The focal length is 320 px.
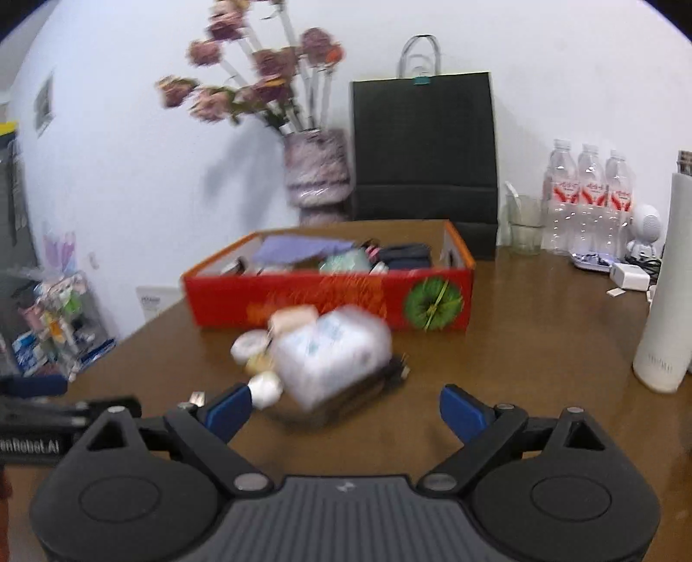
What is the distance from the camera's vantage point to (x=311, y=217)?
23.44 inches

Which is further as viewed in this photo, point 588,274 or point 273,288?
point 588,274

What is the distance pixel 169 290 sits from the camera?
1017 mm

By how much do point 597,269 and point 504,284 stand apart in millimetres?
206

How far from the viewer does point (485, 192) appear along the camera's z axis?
45.8 cm

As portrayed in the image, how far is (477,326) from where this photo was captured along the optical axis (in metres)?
0.324

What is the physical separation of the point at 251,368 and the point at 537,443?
0.252 meters

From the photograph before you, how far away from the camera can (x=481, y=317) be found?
13.29 inches

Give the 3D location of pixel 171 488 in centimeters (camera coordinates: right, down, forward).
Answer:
(-3.4, 3.4, 4.8)

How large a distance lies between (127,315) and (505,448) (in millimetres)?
1570

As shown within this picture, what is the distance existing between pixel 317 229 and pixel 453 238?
23.0 cm

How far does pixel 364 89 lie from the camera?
1.508ft

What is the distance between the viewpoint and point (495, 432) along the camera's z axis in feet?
0.243

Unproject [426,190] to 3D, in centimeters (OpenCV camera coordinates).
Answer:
(13.1, -20.2, 50.2)

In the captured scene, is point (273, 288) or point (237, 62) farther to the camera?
point (237, 62)

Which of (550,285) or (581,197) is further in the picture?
(581,197)

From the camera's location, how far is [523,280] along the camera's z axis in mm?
421

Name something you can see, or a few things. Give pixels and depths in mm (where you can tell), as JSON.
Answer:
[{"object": "pack", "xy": [330, 355], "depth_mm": 234}, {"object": "white flask", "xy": [666, 286]}]
